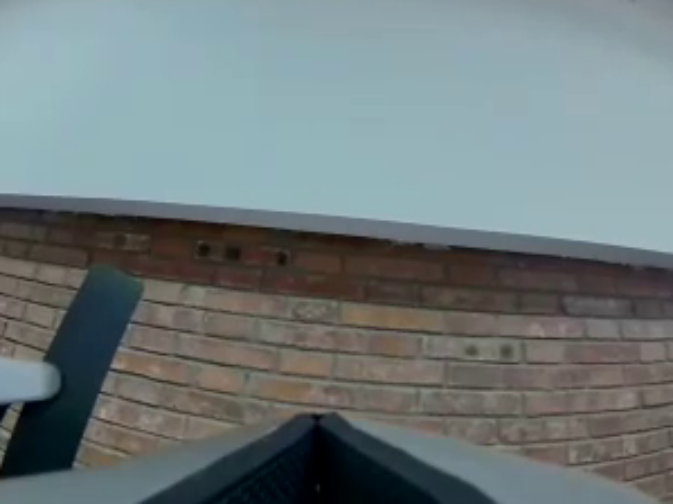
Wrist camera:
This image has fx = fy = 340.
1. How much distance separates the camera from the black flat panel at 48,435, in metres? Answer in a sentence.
The photo places the black flat panel at 48,435 at a depth of 0.174m.
